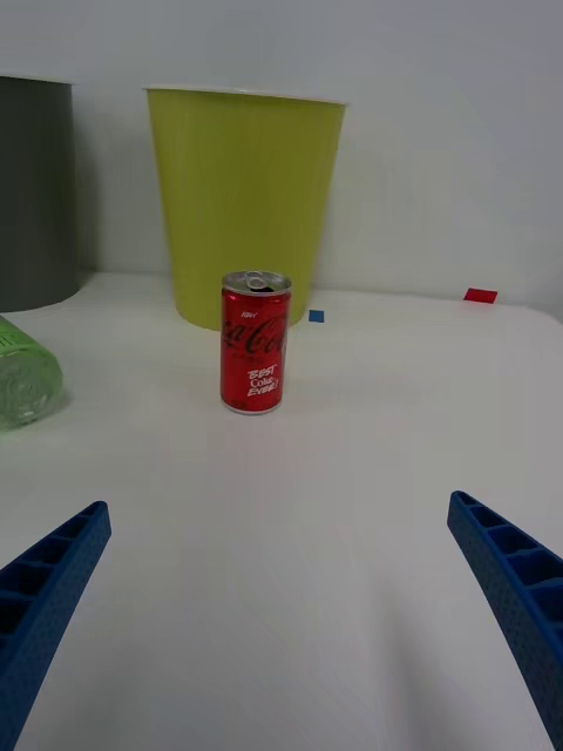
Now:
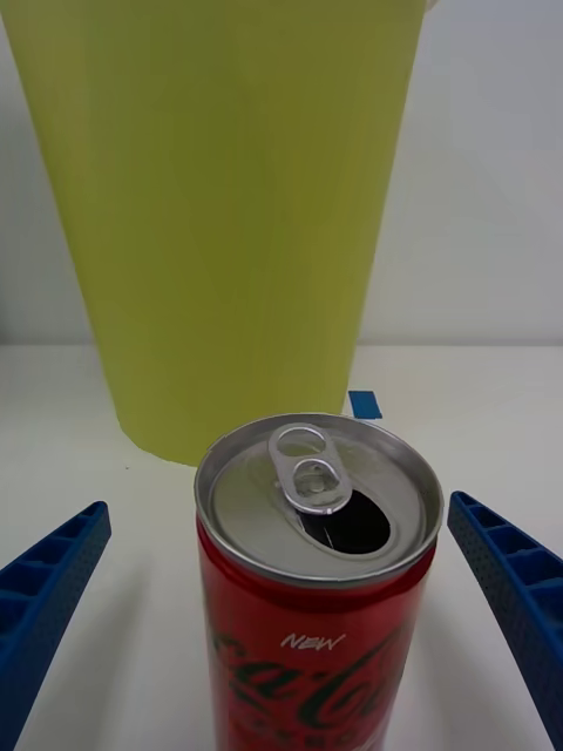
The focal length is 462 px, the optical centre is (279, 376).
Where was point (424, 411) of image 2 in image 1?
[349, 322]
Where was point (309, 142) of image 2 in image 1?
[279, 173]
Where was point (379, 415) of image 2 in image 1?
[323, 322]
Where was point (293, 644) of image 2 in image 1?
[244, 315]
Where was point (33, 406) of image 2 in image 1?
[129, 301]
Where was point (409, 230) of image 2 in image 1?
[359, 218]
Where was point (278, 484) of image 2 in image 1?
[245, 282]
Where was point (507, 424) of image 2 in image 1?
[395, 331]
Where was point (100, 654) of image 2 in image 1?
[174, 378]
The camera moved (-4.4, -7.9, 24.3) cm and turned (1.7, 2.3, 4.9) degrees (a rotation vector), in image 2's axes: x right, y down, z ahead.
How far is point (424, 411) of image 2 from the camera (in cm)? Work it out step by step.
Same point in image 1: (349, 322)
Lens distortion: small
Corrected for the turn = (349, 322) rotated by (-1.7, -2.3, -4.9) degrees = (326, 331)
Shift in x = 326 - 424 = -98 px
Pixels from centre = 326 - 279 = 47 px
Depth = (focal length * move right - pixels from centre * move ahead) / shift = (462 * (-4.4) - 47 * 24.3) / (-98) = (-2032.8 - 1142.1) / (-98) = -3174.9 / (-98) = 32.4 cm
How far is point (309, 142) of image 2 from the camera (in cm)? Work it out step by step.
Same point in image 1: (279, 173)
Lens distortion: small
Corrected for the turn = (279, 173) rotated by (-1.7, -2.3, -4.9) degrees = (244, 190)
Shift in x = 244 - 309 = -65 px
Pixels from centre = 244 - 279 = -35 px
Depth = (focal length * move right - pixels from centre * move ahead) / shift = (462 * (-4.4) - (-35) * 24.3) / (-65) = (-2032.8 - (-850.5)) / (-65) = -1182.3 / (-65) = 18.2 cm
